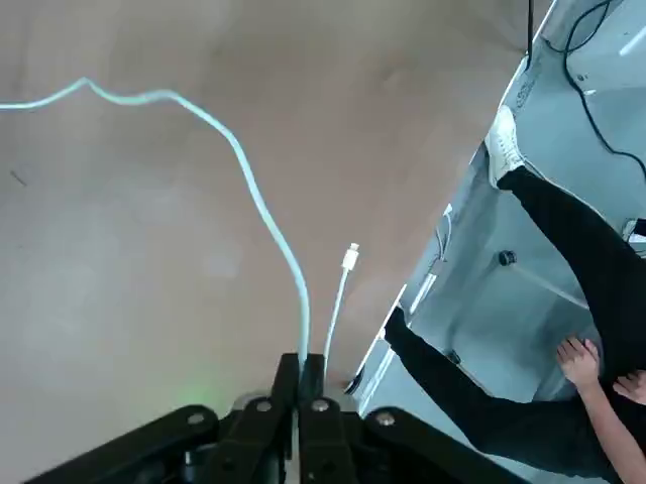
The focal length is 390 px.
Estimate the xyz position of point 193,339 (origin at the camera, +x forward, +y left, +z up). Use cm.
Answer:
(56.1, 18.9, -13.2)

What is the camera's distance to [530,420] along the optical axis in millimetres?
1111

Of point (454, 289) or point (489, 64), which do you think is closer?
point (489, 64)

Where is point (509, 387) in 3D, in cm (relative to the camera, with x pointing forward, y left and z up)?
(168.4, -79.8, -60.8)

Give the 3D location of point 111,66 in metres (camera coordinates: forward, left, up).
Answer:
(0.433, 0.238, 0.203)

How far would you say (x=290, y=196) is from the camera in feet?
1.679

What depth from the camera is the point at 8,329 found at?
1.686 ft

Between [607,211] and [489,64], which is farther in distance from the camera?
[607,211]

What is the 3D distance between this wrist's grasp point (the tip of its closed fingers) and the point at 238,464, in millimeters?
79

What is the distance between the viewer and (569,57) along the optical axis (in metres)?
1.260

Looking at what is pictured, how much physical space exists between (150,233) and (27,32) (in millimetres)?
245

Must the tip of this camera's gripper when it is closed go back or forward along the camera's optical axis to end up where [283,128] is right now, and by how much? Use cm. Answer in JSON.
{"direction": "forward", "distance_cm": 32.6}

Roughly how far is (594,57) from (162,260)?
52.94 inches

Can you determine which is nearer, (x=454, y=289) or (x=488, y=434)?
(x=488, y=434)

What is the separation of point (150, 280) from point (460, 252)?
117.1 centimetres

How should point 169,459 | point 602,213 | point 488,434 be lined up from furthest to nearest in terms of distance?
1. point 602,213
2. point 488,434
3. point 169,459

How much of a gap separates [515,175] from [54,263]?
1254 millimetres

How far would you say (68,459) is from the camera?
0.595 metres

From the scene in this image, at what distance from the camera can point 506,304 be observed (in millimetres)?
1539

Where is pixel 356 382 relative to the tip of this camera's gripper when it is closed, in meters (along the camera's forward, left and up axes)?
(0.477, -0.060, -0.168)

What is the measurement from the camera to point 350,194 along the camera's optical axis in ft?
1.718

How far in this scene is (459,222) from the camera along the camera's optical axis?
4.585ft

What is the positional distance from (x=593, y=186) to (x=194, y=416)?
5.585ft

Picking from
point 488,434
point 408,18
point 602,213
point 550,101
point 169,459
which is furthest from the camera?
point 602,213

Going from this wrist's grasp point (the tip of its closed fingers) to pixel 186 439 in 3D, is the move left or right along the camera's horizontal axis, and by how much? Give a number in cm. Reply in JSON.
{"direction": "left", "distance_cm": 2.6}

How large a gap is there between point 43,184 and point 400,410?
518mm

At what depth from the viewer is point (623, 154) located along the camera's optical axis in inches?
55.60
